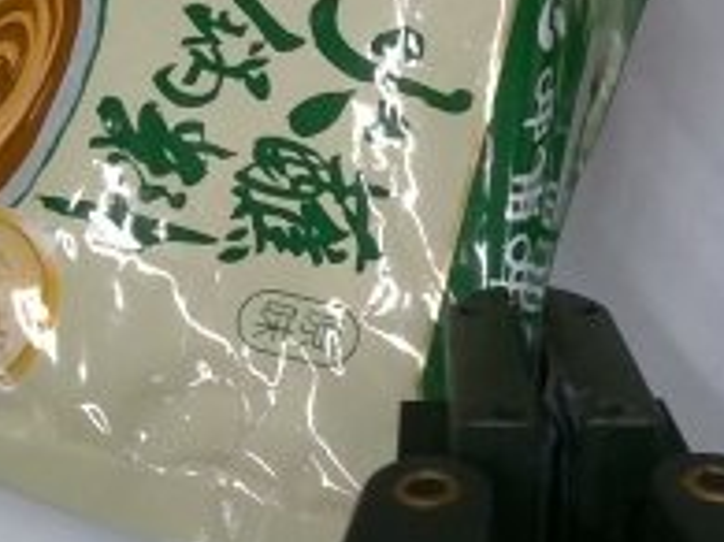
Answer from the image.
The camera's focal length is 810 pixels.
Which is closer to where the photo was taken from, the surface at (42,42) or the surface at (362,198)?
The surface at (362,198).

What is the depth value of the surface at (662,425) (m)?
Around 0.070 metres.

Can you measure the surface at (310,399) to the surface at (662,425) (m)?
Around 0.058 metres.

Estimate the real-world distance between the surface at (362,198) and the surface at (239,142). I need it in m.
Around 0.022 metres.

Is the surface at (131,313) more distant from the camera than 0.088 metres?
Yes.

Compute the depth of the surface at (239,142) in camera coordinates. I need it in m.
Around 0.125 metres.

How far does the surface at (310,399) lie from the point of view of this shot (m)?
Around 0.117 metres.

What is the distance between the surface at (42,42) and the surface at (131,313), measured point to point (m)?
Around 0.053 metres.

